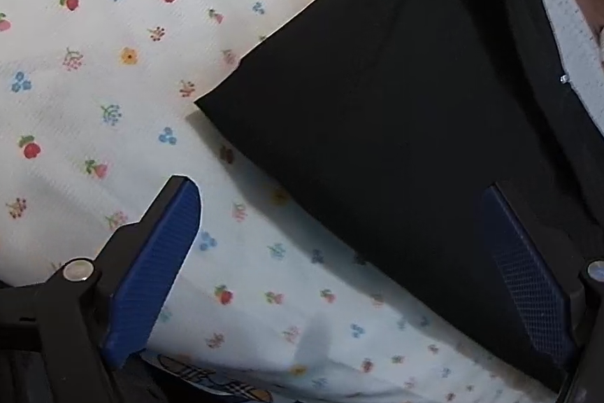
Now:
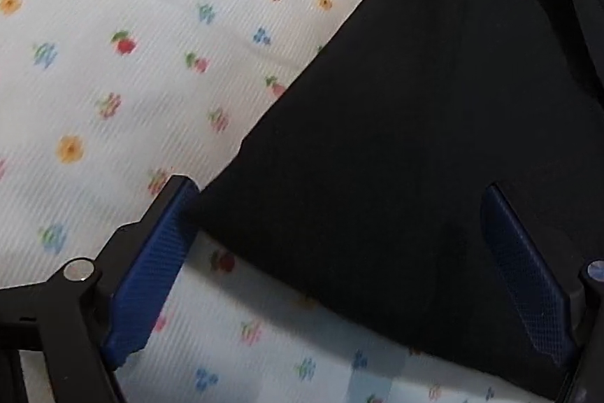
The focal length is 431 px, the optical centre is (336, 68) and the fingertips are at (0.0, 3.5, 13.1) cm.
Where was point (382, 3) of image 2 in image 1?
out of view
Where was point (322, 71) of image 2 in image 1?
[294, 35]
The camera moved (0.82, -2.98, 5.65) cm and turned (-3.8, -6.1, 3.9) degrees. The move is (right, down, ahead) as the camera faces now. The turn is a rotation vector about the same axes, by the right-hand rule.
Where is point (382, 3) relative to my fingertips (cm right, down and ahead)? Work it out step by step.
Match in image 1: out of view, so can't triangulate
Depth ~ 16.3 cm
Right of the camera = (x - centre x) * depth / focal length = (382 - 336) * 16.3 / 431 = 1.7 cm
Down from the camera = (y - centre y) * depth / focal length = (3 - 68) * 16.3 / 431 = -2.5 cm
From the fingertips = (right, down, depth) - fingertips = (1.7, -2.5, 16.3) - (0.0, 3.5, 13.1) = (1.7, -6.0, 3.2) cm
Would the fingertips close on that exact spot? no
